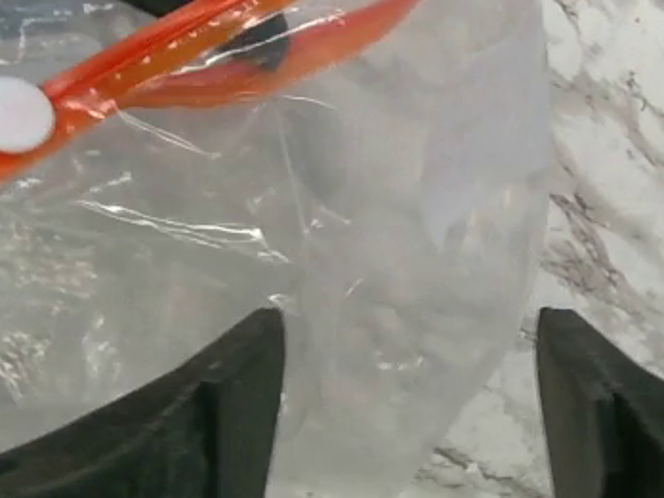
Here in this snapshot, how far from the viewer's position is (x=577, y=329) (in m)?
0.121

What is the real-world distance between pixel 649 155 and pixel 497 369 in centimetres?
20.7

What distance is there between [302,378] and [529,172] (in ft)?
0.686

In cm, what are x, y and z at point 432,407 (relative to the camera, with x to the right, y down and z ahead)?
(6.3, 9.8, 46.5)

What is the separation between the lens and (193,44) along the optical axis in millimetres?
174

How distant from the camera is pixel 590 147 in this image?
0.531 m

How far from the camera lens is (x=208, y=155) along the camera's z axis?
18.44 inches

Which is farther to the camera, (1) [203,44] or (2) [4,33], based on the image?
(2) [4,33]

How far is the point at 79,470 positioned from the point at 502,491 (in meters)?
0.420

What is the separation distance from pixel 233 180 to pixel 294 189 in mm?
37

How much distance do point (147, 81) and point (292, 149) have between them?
0.991ft

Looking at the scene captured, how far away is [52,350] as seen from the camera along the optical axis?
0.446 meters

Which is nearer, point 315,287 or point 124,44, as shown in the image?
point 124,44

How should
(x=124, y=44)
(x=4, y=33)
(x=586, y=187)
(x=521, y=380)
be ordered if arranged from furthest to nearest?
(x=586, y=187) > (x=521, y=380) > (x=4, y=33) > (x=124, y=44)

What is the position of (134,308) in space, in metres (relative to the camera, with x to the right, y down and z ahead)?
(-0.113, 0.034, 0.458)

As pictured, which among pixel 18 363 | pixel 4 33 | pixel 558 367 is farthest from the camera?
pixel 18 363

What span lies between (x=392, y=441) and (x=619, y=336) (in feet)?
0.567

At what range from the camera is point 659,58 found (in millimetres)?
563

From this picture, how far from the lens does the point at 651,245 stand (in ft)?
1.695

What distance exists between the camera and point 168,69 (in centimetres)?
17.6

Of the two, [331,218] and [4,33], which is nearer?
[4,33]

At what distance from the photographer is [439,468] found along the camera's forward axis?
17.91 inches

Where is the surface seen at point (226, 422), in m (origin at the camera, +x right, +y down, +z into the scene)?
(-0.015, 0.024, 0.110)
